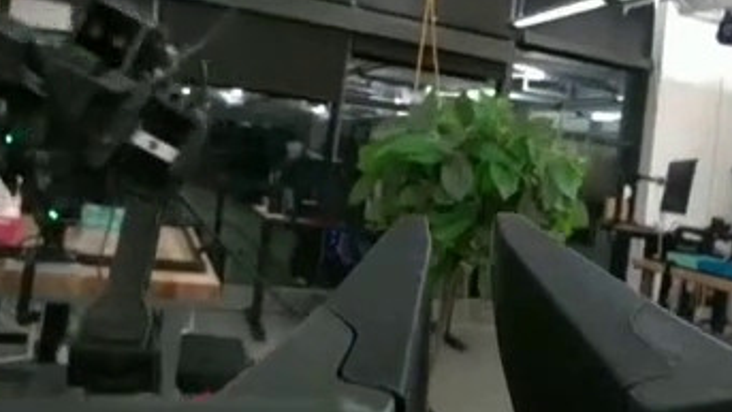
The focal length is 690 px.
1. The point at (359, 308) is how far from the camera? Answer in a sentence.
The z-distance from the camera to the point at (359, 308) is 0.08 m.
2. i need the depth for the point at (287, 33)
Answer in a sentence.
The camera is separated from the point at (287, 33) by 4.69 m.
3. Which one is more distant from the lens: the point at (342, 112) or the point at (380, 370)? Answer in a sentence.
When the point at (342, 112) and the point at (380, 370) are compared by camera distance, the farther is the point at (342, 112).
4. I want to know how far the point at (491, 69) is from the camera. Answer in a sentence.
The point at (491, 69) appears at a camera distance of 4.92 m.
5. From where this photo was taken, how far away is the point at (410, 58)? Answer in a sentence.
The point at (410, 58) sits 4.85 m from the camera.
